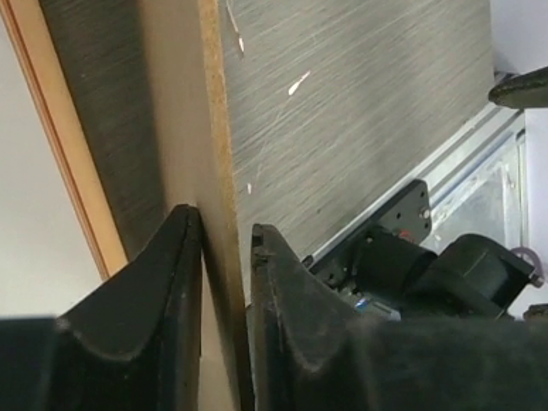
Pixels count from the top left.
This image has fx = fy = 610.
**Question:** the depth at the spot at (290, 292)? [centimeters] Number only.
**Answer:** 9.6

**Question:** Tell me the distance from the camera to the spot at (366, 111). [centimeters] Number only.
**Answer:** 54.3

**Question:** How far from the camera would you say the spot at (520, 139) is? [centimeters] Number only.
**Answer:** 76.5

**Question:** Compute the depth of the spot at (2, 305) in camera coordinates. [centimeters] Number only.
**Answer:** 35.5

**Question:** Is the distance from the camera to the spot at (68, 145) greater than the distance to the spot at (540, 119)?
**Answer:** no

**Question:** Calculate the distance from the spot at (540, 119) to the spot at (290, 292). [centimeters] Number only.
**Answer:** 73.1

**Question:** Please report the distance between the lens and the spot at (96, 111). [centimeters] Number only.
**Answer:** 35.9

